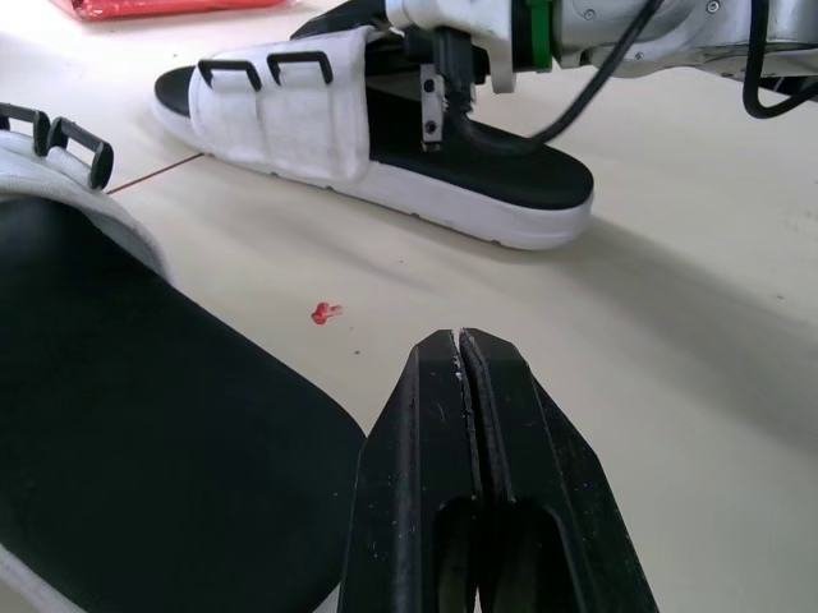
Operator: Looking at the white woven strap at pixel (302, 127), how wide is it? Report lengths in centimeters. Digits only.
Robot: 6.1
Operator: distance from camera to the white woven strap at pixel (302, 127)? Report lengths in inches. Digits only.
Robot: 9.6
